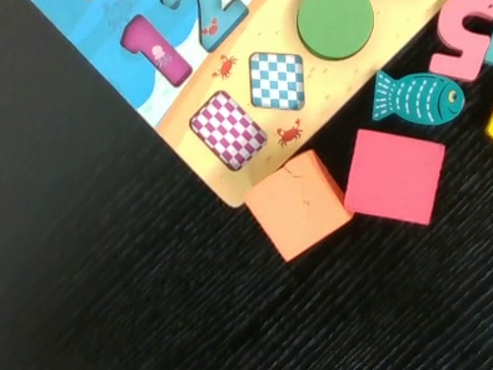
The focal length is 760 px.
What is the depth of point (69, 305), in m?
0.367
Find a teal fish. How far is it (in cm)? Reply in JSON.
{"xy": [428, 99], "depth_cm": 33.6}
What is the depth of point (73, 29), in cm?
35.9
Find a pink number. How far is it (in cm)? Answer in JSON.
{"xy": [469, 4], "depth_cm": 33.1}
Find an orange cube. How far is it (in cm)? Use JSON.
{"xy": [297, 204], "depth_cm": 32.7}
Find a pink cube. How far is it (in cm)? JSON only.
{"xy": [394, 176], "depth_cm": 31.9}
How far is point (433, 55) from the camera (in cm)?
33.5
